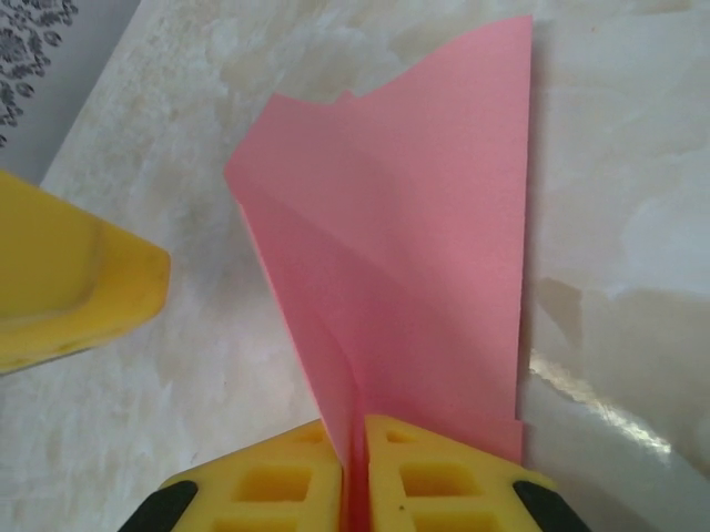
Q: Of the two, the folded pink paper seen at column 411, row 244 and the point at column 8, row 450, which is closest to the camera? Reply in plain English.
A: Out of the folded pink paper seen at column 411, row 244 and the point at column 8, row 450, closest to the camera is the folded pink paper seen at column 411, row 244.
Q: Tell me how far into the scene the point at column 530, row 38 sits, measured from the camera. Give it in cm. No need to be exact. Reply in plain English.
A: The camera is separated from the point at column 530, row 38 by 11 cm.
Q: How far away from the viewer does the point at column 673, row 274 sit? Give it in cm. No need to be exact. Reply in plain English.
A: Relative to the camera, the point at column 673, row 274 sits at a depth of 8 cm.
Q: Quick sanity check: the point at column 513, row 358 more than 5 cm out from the camera? Return a boolean.
A: True
Q: I need to know if the point at column 122, row 316 is closer than 20 cm to the camera. Return a boolean.
A: True
Q: Estimate the distance from the camera to the point at column 520, row 435. Give it in cm. No need to be exact. Reply in plain English.
A: The camera depth at the point at column 520, row 435 is 8 cm.
